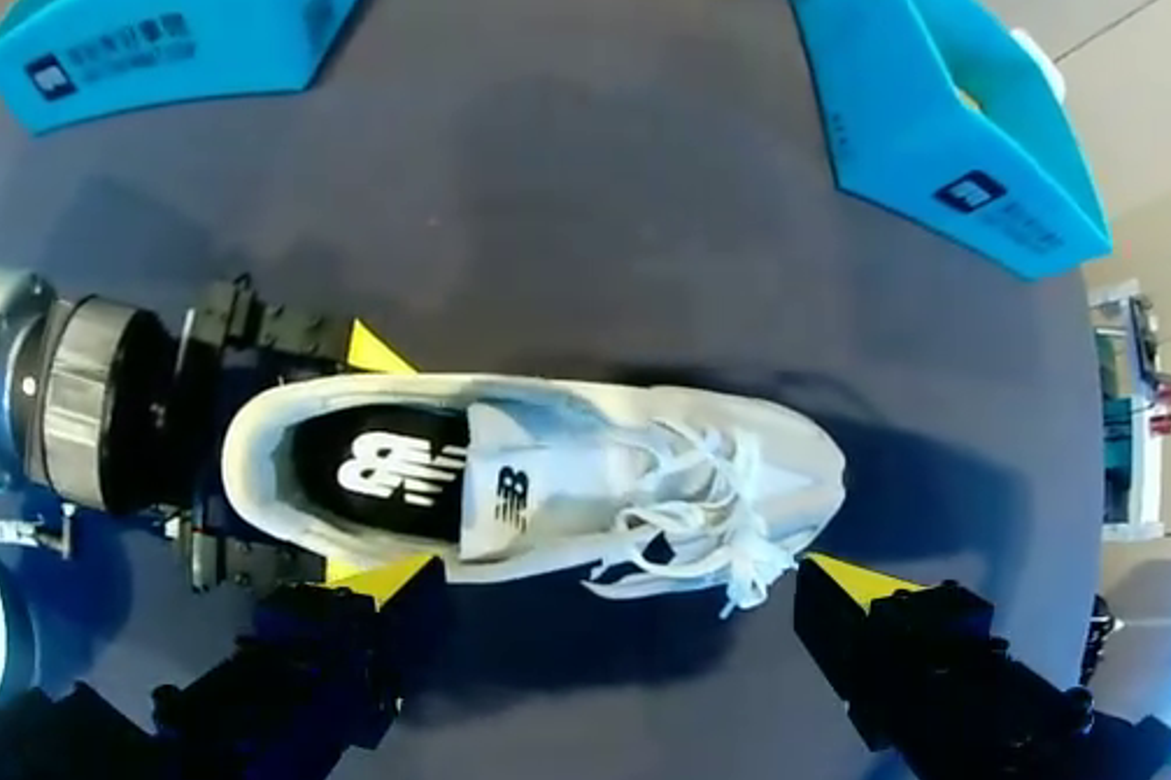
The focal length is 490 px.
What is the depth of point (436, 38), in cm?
26.9
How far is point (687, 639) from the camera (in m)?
0.262
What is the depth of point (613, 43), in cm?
31.2
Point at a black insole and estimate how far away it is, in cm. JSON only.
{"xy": [382, 464], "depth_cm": 19.2}
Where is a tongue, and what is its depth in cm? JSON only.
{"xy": [548, 476], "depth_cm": 15.9}
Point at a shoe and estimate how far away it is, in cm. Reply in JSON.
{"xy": [671, 487], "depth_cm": 18.9}
